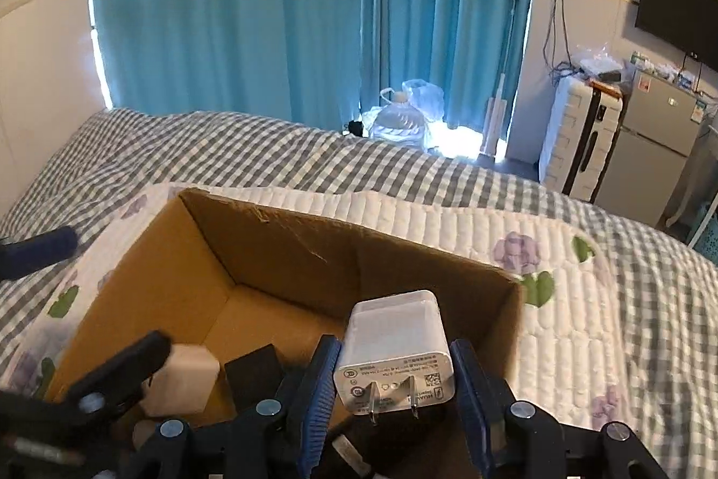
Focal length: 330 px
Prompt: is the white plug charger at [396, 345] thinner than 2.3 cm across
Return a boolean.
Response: False

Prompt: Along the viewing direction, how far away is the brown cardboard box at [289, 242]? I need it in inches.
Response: 7.4 in

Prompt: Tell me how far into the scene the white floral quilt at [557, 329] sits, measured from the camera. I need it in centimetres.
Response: 23.5 cm

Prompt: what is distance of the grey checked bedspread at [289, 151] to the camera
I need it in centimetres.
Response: 39.6 cm

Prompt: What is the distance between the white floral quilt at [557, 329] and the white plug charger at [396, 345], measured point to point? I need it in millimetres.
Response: 182 mm

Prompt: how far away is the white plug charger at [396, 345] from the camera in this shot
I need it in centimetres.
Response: 10.7 cm

